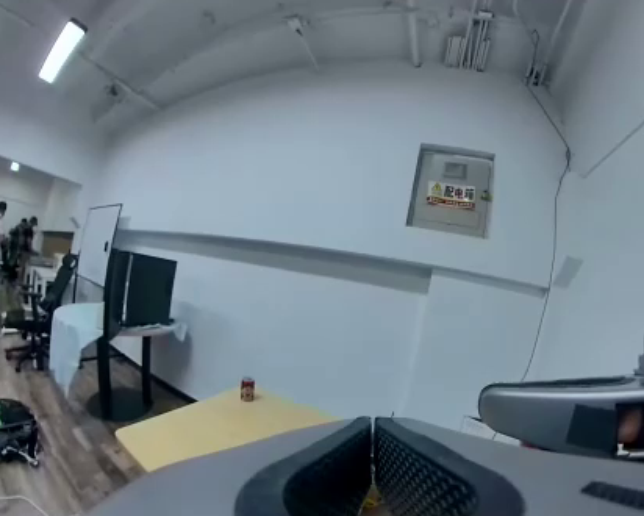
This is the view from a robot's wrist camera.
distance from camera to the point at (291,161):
1669 mm
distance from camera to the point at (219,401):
780 mm
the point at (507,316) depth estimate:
1004 mm
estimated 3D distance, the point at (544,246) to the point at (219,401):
1744 mm
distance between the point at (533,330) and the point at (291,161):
1876 mm
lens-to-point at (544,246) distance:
958 mm
